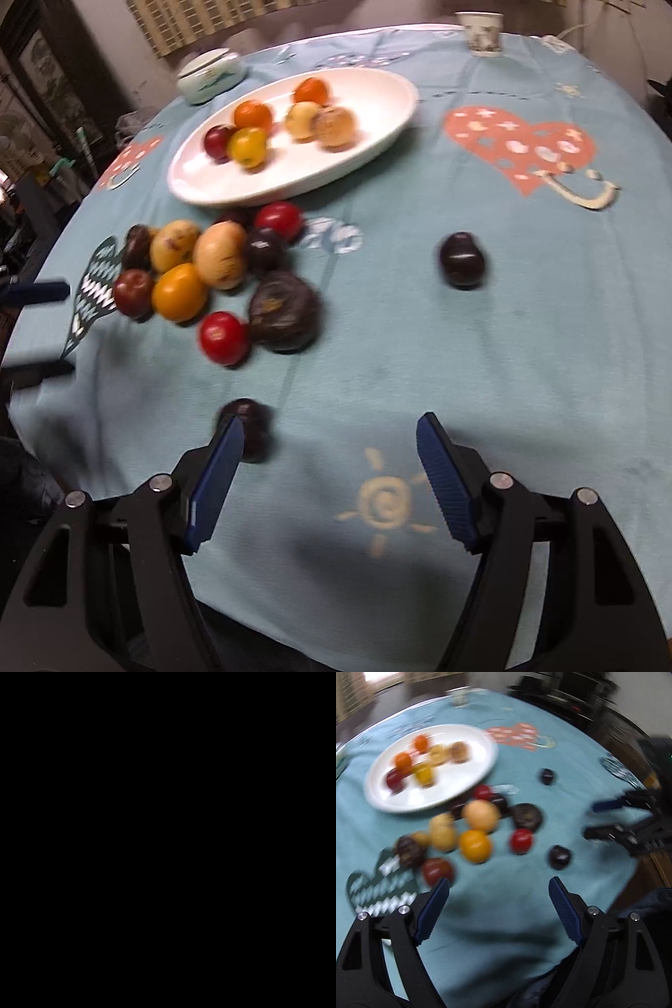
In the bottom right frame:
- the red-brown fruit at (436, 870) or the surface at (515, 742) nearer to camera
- The red-brown fruit at (436, 870)
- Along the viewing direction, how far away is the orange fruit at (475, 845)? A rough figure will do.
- 0.18 m
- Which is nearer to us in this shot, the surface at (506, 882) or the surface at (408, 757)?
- The surface at (506, 882)
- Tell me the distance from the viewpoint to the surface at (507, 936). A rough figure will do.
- 0.16 m
